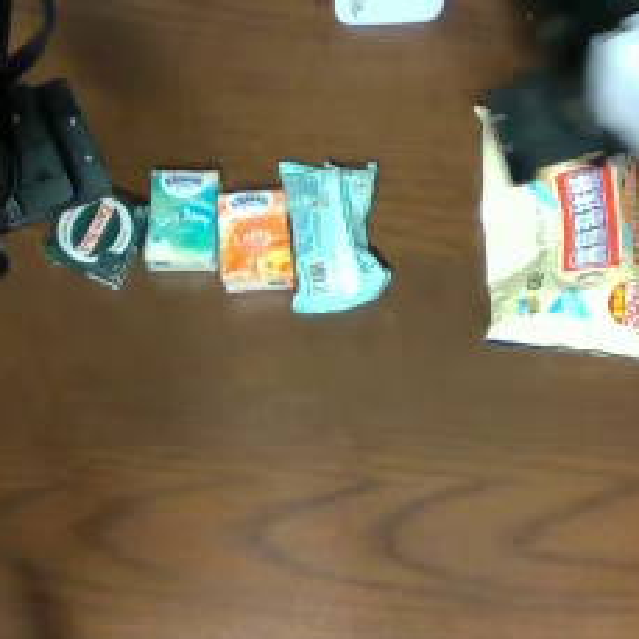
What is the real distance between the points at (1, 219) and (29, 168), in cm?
2.9
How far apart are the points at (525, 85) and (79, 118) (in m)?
0.297
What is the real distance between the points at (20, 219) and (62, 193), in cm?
2.5
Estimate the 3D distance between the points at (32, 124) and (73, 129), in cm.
2.8
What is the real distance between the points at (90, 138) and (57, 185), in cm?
3.7
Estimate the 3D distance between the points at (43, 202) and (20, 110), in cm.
4.8
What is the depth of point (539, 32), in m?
0.654
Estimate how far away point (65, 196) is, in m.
0.651
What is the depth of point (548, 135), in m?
0.807
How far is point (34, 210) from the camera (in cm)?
64.9
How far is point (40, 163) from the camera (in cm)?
64.9
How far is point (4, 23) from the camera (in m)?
0.559
